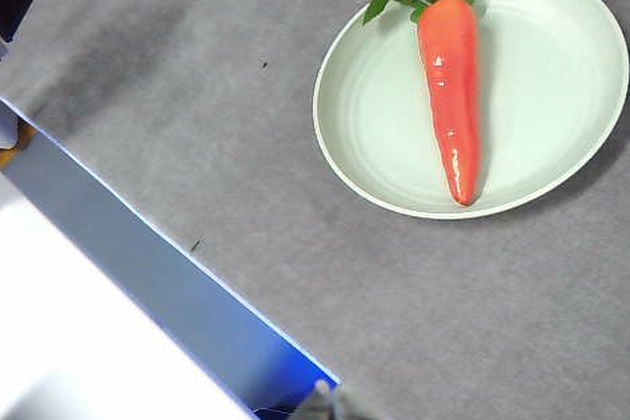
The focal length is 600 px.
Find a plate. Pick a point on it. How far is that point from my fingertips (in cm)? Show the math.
Where the fingertips would meet: at (332, 402), depth: about 13.4 cm
Plate: at (554, 62), depth: about 39.5 cm
Ahead = object depth - fingertip depth = 39.5 - 13.4 = 26.1 cm
Right of the fingertips: about 14.5 cm
Down from the fingertips: about -17.3 cm
Straight-line distance = sqrt(ahead^2 + right^2 + down^2) = sqrt(26.1^2 + 14.5^2 + (-17.3)^2) = 34.5 cm
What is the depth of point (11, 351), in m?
0.45
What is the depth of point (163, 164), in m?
0.47
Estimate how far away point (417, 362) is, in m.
0.36
